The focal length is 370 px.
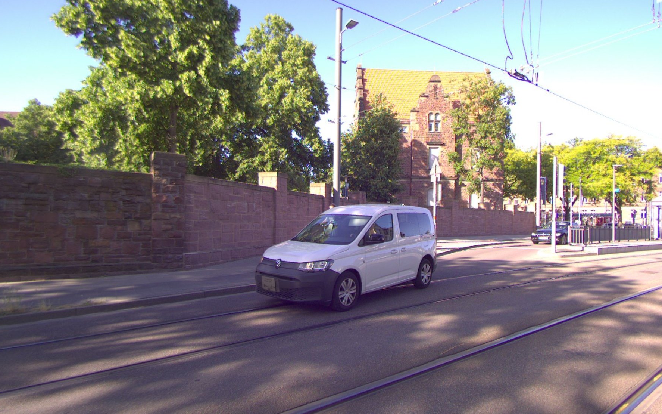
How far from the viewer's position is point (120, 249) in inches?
336

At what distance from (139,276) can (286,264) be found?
3.63 metres

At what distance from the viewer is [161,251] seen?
893cm

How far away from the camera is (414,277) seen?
906cm

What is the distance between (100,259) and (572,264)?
13666 mm

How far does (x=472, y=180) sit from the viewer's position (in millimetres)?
38927

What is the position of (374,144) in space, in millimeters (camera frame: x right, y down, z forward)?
(3032, -4151, 25618)

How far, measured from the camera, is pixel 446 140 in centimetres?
4342

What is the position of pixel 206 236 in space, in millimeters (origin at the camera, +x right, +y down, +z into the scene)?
(-3342, 774, 9951)

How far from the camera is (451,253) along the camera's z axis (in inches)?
583

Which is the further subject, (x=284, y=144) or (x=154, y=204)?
(x=284, y=144)

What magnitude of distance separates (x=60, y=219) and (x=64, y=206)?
0.92 ft

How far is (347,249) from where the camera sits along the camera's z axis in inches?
251

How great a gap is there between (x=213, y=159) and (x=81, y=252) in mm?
30284

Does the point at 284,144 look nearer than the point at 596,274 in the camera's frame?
No

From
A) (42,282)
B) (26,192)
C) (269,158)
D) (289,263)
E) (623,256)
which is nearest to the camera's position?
(289,263)

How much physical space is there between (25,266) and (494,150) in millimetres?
38446

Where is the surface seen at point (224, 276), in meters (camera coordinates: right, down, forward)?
(-2.34, 1.47, 8.13)

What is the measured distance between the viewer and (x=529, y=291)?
7.52 metres

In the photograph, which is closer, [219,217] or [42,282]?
[42,282]

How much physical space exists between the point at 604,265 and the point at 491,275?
4964 millimetres

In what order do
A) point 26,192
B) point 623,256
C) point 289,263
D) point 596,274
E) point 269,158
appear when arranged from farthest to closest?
point 269,158 > point 623,256 > point 596,274 > point 26,192 > point 289,263

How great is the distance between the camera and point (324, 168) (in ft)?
113
